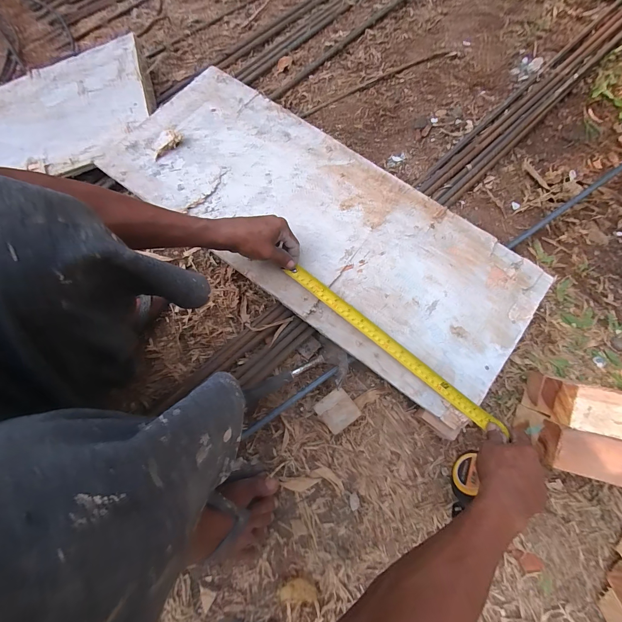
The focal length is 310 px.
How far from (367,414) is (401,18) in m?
0.897

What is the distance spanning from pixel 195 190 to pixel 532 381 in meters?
0.633

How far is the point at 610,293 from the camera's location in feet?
1.841

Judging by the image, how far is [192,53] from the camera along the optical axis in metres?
0.718

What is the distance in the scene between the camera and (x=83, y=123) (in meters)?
0.601

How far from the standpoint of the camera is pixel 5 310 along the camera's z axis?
181mm

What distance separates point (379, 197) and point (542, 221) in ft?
1.009

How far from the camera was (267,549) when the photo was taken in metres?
0.470

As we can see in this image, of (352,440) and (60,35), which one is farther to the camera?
(60,35)

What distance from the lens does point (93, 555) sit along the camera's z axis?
0.413 ft

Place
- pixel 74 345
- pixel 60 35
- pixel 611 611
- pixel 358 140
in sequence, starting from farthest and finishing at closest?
pixel 60 35 > pixel 358 140 > pixel 611 611 > pixel 74 345

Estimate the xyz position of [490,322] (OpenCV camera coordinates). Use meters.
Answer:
(0.283, 0.019, 0.486)

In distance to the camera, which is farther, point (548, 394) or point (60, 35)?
point (60, 35)

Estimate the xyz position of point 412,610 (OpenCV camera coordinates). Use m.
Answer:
(0.080, 0.237, 0.244)

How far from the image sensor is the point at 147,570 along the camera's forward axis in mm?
145

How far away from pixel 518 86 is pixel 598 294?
0.475 m

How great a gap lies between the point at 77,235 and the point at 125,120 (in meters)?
0.529

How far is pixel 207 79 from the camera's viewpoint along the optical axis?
606 millimetres

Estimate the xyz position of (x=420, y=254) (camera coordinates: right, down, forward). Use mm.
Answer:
(183, -94, 513)

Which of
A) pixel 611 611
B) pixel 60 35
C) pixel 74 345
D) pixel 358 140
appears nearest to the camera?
pixel 74 345

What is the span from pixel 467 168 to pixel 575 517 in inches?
24.30

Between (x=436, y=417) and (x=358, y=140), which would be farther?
(x=358, y=140)

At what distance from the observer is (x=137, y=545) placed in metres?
0.139
